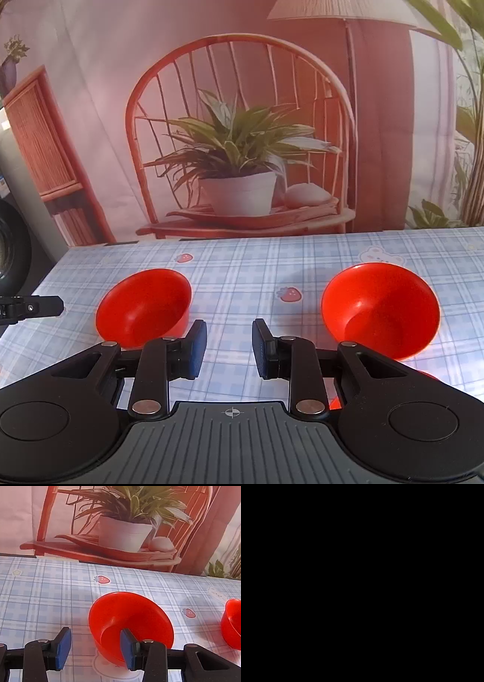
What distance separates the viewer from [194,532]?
0.556 meters

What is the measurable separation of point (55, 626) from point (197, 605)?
0.957 feet

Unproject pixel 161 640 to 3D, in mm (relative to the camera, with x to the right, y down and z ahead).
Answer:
(59, 78, 268)

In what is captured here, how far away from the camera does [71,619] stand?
29.7 cm

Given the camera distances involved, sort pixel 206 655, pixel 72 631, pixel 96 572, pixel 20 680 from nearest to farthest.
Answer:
pixel 206 655 < pixel 20 680 < pixel 72 631 < pixel 96 572

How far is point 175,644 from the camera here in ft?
1.032

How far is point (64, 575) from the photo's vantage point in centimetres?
36.6

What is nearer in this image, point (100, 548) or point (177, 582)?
point (177, 582)

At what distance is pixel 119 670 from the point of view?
255mm

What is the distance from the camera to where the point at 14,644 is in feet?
0.768

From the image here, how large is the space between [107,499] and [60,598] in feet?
0.820

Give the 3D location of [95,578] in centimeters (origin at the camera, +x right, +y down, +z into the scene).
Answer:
(-4.8, -1.0, 38.3)

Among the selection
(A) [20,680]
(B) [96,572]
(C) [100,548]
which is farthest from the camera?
(C) [100,548]

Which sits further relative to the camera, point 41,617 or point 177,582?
point 177,582

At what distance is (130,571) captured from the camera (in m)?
0.440

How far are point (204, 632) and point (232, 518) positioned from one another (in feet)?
1.292

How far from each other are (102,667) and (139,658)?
17.2 centimetres

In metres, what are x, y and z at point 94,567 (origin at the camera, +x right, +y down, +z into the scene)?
(-0.052, -0.034, 0.413)

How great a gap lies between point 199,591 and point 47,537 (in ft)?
1.274

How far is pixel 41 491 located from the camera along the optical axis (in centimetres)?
37.7

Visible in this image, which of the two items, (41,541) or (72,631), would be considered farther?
(41,541)

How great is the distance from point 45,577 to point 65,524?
16.4cm

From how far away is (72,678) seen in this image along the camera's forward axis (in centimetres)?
22.7
